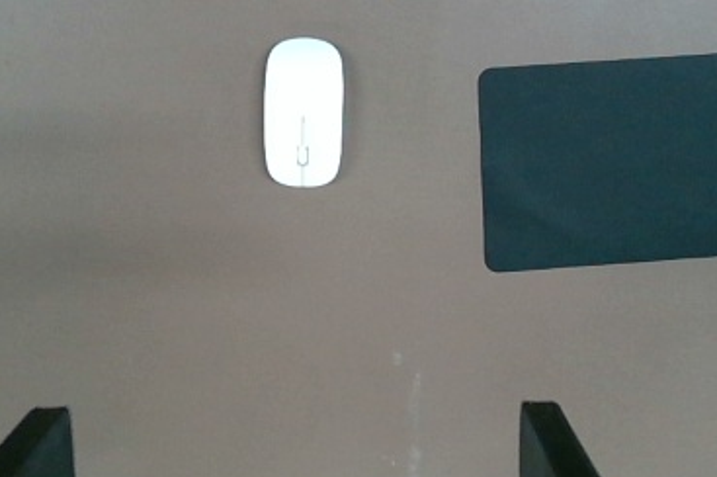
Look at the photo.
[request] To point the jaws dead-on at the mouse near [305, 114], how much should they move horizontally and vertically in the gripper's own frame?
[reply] left: 2.2 cm / up: 3.9 cm
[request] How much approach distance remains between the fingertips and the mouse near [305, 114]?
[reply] 40.9 cm
